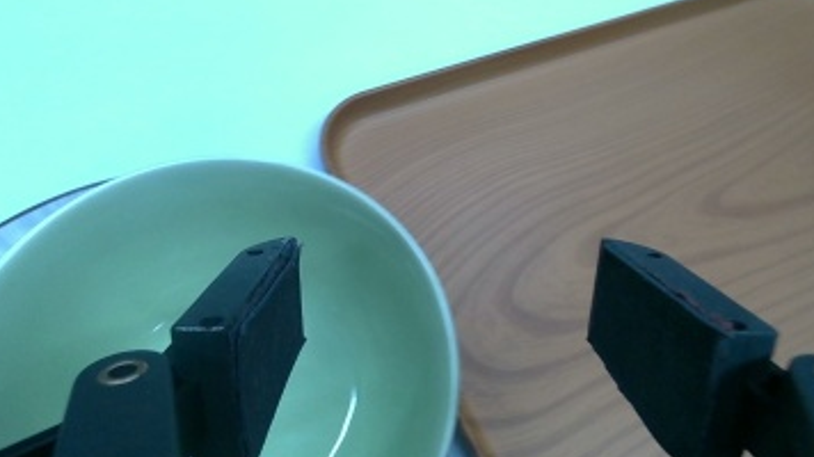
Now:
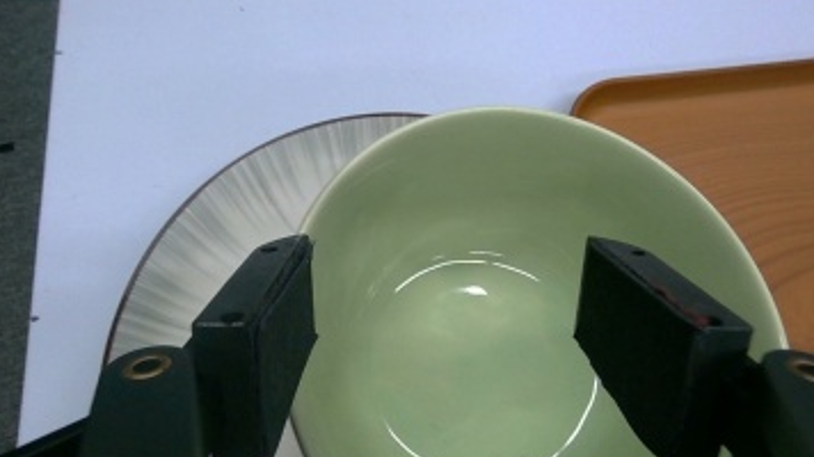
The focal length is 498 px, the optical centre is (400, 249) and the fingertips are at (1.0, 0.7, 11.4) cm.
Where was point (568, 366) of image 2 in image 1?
[329, 379]
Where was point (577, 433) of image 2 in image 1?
[340, 444]
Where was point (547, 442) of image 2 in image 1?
out of view
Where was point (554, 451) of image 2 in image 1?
out of view
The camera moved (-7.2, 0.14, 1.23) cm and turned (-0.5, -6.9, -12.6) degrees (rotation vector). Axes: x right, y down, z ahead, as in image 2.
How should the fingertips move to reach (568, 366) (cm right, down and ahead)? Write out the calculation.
Match in image 1: (329, 379)
Lens distortion: small
With the camera's turn undone = (329, 379) rotated by (0.5, 6.9, 12.6) degrees = (363, 361)
Shift in x = 363 − 568 = -205 px
Pixels from centre = 363 − 400 = -37 px
Depth = (focal length × move right − pixels from centre × move ahead) ÷ shift = (498 × (-7.2) − (-37) × 1.23) ÷ (-205) = (-3585.6 − (-45.51)) ÷ (-205) = -3540.09 ÷ (-205) = 17.3 cm
Right of the camera = (x − centre x) × depth ÷ focal length = (568 − 400) × 17.3 ÷ 498 = 5.8 cm
Down from the camera = (y − centre y) × depth ÷ focal length = (366 − 249) × 17.3 ÷ 498 = 4.1 cm
From the fingertips = (right, down, depth) − fingertips = (5.8, 4.1, 17.3) − (1.0, 0.7, 11.4) = (4.8, 3.4, 5.9) cm
Between the fingers? no
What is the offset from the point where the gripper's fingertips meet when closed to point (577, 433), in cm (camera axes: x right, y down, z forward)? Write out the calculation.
Match in image 1: (340, 444)
Lens distortion: small
With the camera's turn undone = (340, 444) rotated by (0.5, 6.9, 12.6) degrees = (360, 426)
Shift in x = 360 − 577 = -217 px
Pixels from centre = 360 − 400 = -40 px
Depth = (focal length × move right − pixels from centre × move ahead) ÷ shift = (498 × (-7.2) − (-40) × 1.23) ÷ (-217) = (-3585.6 − (-49.2)) ÷ (-217) = -3536.4 ÷ (-217) = 16.3 cm
Right of the camera = (x − centre x) × depth ÷ focal length = (577 − 400) × 16.3 ÷ 498 = 5.8 cm
Down from the camera = (y − centre y) × depth ÷ focal length = (433 − 249) × 16.3 ÷ 498 = 6.0 cm
From the fingertips = (right, down, depth) − fingertips = (5.8, 6.0, 16.3) − (1.0, 0.7, 11.4) = (4.8, 5.3, 4.9) cm
Between the fingers? no
